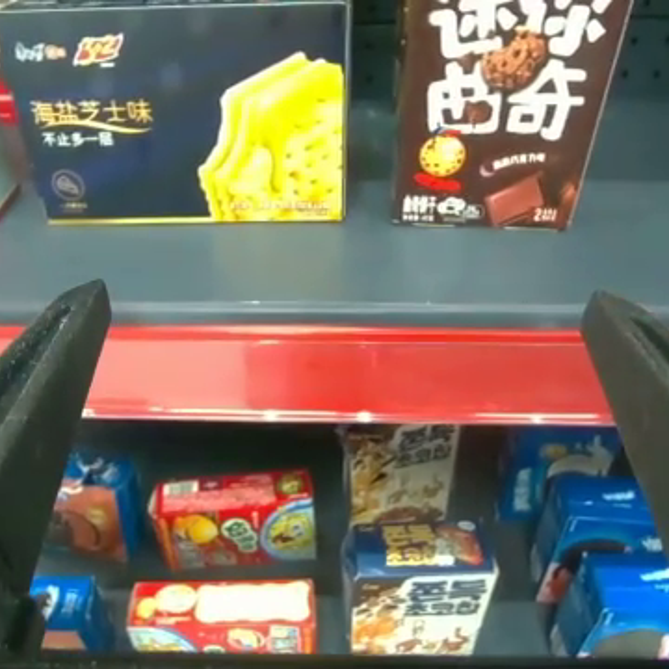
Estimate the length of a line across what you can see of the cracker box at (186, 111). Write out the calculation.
Real size ≈ 16.1 cm
Edges: (19, 111), (348, 111)
Size in pixels = 348 - 19 = 329 px
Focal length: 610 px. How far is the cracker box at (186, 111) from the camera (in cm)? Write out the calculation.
Distance = focal length · real size / size in pixels = 610 · 16.1 / 329 = 29.9 cm
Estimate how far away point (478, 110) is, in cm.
28.3
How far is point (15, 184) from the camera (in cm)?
36.3
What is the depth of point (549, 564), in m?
0.57
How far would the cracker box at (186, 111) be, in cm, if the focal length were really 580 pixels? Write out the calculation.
Distance = focal length · real size / size in pixels = 580 · 16.1 / 329 = 28.4 cm
